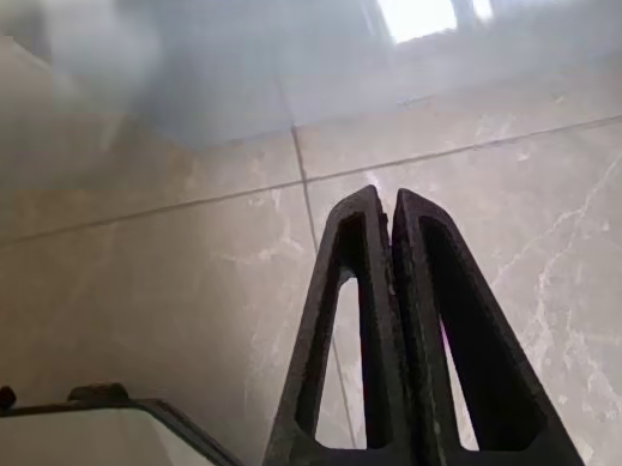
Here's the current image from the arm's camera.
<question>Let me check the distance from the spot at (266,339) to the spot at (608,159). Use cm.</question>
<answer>approx 50.2 cm</answer>
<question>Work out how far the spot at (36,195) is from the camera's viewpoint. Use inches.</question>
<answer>42.5 in.</answer>
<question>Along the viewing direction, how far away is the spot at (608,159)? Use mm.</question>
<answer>Maybe 998 mm.</answer>
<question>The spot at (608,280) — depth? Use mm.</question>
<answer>992 mm or so.</answer>
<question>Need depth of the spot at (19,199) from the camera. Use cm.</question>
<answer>It's about 108.2 cm away.</answer>
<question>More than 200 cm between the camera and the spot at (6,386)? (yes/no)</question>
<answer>no</answer>
